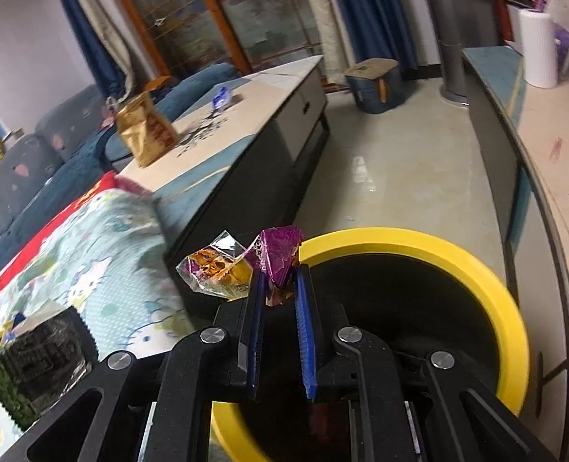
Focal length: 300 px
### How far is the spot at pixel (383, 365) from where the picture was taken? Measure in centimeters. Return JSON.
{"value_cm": 6.7}

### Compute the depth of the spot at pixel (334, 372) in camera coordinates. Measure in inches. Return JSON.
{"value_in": 2.8}

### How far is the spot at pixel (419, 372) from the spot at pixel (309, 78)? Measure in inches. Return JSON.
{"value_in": 54.8}

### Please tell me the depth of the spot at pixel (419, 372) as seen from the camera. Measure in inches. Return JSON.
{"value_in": 2.8}

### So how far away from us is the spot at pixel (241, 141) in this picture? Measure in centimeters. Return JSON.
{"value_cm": 85.2}

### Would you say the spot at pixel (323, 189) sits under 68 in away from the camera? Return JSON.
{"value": true}

